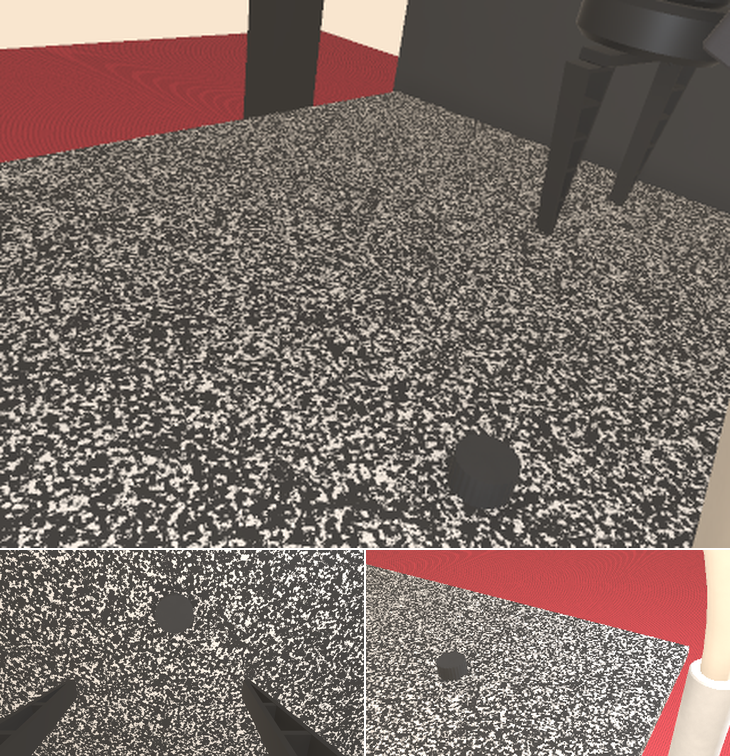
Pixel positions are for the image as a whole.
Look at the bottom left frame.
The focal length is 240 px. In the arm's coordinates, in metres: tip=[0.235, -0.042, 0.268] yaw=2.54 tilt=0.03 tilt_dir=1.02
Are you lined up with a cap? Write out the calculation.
Cap: pixel (174, 613)
Going straight down, the gripper lands at: (172, 609)
Error right in the image ≈ 0.002 m
Error up in the image ≈ -0.005 m
Image right, in the arm's axes = (cos(yaw), sin(yaw)) = (cos(2.54), sin(2.54)) = (-0.824, 0.566)
Image up, in the arm's axes = (-sin(yaw), cos(yaw)) = (-0.566, -0.824)
Move = error right · image right + error up · image up = 0.002 · (-0.824, 0.566) + (-0.005) · (-0.566, -0.824) = (0.001, 0.005) m
New position = tip + move = (0.235, -0.042) + (0.001, 0.005) = (0.236, -0.037) m
Distance to move = √(0.001² + 0.005²) = 0.005 m
Lined up (within 0.02 m)? 0.005 < 0.02, so yes
